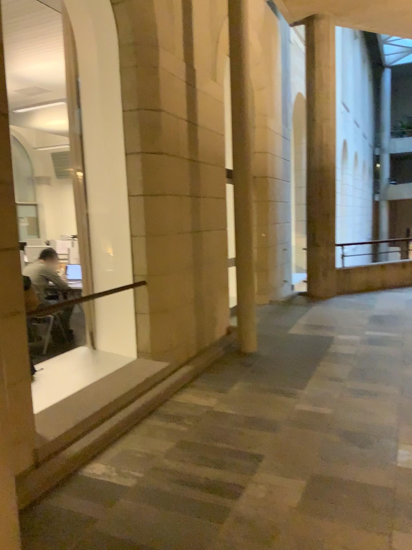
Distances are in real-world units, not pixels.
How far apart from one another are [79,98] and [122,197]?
1.21 m

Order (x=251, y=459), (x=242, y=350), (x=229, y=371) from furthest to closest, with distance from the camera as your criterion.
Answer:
(x=242, y=350)
(x=229, y=371)
(x=251, y=459)

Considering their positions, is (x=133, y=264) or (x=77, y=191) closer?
(x=133, y=264)

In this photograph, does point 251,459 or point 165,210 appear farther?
point 165,210

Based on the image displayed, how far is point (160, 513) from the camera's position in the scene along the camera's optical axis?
91.2 inches

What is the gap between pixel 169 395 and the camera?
12.6 feet

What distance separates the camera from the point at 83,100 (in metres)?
4.66

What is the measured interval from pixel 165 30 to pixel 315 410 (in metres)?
3.69

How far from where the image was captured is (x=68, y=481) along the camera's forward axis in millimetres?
2654

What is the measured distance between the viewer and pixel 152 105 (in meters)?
4.30

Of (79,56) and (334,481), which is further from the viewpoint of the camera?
(79,56)

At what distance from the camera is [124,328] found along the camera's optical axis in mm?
4621

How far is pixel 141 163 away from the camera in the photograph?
14.1 ft

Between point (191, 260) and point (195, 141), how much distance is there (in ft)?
4.25

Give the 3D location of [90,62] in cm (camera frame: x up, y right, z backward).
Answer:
(205, -114, -453)

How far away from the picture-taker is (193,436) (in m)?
3.14

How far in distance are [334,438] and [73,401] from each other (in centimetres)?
194

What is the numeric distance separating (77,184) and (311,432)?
3.37 m

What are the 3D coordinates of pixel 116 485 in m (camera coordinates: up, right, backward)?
(-1.23, -0.51, -2.58)

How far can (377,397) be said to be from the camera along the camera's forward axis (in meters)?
3.66

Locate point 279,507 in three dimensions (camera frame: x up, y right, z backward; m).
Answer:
(-1.22, 0.38, -2.34)

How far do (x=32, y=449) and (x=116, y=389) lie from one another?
103 cm

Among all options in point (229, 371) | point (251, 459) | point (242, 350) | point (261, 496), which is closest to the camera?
point (261, 496)
